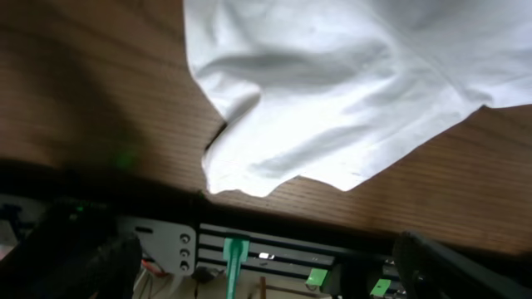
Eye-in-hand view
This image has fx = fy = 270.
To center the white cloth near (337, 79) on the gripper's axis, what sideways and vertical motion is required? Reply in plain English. The in-plane displacement from the gripper axis to the white cloth near (337, 79) amounts to 4.7 cm right and 3.5 cm up.
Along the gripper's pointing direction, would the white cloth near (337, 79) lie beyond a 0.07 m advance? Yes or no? Yes.
